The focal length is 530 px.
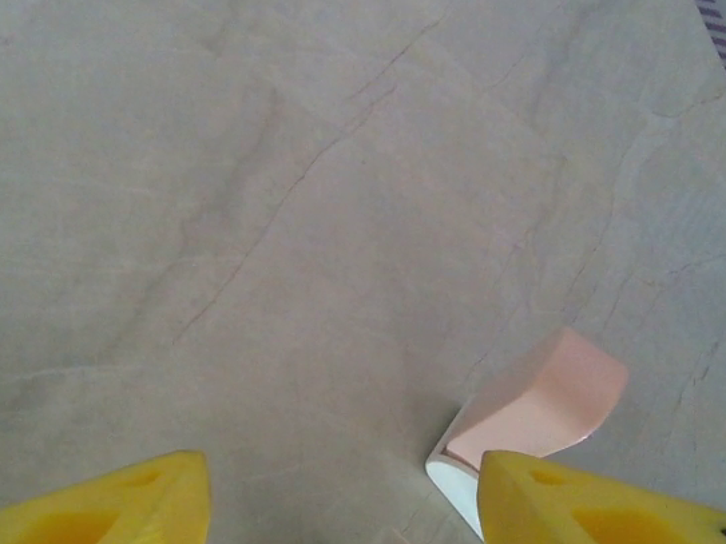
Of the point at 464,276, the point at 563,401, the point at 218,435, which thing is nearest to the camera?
the point at 563,401

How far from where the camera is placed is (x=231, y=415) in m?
0.134

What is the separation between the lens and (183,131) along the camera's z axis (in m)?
0.138

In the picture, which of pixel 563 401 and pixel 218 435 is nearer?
pixel 563 401

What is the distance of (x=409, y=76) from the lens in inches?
7.41

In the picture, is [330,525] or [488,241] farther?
[488,241]

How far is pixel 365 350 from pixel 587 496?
9.3cm

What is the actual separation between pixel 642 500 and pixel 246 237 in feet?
0.355

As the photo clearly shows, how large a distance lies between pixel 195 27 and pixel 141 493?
124 mm

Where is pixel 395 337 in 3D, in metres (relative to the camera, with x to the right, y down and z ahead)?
(0.010, 0.021, 0.167)

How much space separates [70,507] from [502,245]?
168mm

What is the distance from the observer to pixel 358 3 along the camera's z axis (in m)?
0.180

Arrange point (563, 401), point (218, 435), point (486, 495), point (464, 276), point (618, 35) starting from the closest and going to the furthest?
point (486, 495) → point (563, 401) → point (218, 435) → point (464, 276) → point (618, 35)

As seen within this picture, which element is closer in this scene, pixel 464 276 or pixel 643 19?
pixel 464 276

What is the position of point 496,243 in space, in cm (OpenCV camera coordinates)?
(5.0, -1.1, 20.0)

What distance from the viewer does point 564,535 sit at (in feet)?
0.204

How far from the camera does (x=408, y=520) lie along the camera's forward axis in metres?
0.159

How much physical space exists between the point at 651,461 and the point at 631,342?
0.053 m

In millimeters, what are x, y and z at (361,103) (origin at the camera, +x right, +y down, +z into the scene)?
(-1, -55, 174)

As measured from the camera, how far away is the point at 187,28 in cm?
14.3

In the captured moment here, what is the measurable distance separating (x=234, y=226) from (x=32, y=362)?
0.058m

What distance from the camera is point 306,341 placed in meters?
0.149

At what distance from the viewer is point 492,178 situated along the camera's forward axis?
0.205m
